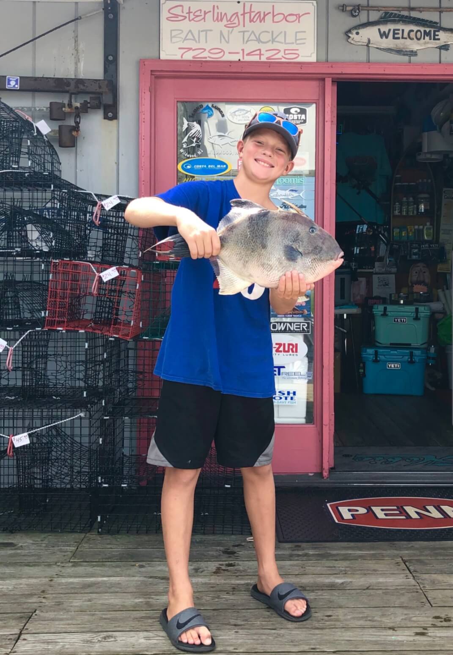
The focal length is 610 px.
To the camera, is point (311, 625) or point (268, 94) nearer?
point (311, 625)

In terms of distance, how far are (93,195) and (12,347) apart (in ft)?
2.91

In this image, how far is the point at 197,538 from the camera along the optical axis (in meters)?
3.01

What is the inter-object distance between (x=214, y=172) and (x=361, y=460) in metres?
2.21

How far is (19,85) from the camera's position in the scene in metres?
3.57

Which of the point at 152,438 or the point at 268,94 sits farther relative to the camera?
the point at 268,94

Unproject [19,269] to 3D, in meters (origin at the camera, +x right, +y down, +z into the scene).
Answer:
(-1.23, -0.34, 3.63)

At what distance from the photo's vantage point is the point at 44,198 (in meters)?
3.50

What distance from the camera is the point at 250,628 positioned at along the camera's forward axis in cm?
221

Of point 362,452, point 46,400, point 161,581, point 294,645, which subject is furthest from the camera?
point 362,452

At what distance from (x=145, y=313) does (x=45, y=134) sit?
1.24 meters

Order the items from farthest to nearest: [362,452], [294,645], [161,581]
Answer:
[362,452] → [161,581] → [294,645]

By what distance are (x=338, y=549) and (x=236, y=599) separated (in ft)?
2.26

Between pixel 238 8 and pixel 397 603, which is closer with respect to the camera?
pixel 397 603

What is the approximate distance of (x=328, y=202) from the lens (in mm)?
3795

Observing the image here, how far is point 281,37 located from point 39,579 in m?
3.21

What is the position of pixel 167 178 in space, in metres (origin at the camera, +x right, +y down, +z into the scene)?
(-0.36, -0.92, 3.75)

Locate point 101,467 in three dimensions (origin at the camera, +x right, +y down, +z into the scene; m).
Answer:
(-0.64, 0.72, 3.14)

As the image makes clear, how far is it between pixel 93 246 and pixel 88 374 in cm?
79

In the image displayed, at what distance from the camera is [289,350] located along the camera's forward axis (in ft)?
12.9

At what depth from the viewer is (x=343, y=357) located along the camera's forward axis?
281 inches

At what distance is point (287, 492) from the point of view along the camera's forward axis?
3662 mm

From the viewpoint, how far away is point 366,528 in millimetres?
3143
